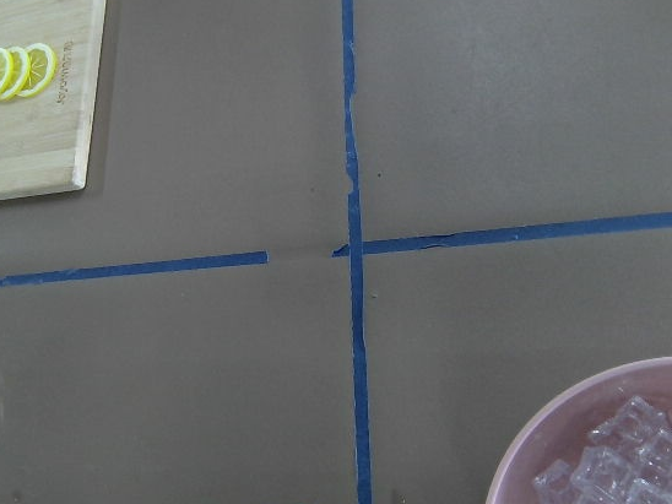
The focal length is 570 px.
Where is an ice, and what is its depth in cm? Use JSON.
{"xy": [602, 475], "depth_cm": 30.9}
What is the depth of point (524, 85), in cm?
42.4
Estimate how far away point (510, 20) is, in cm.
44.1
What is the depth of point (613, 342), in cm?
36.1
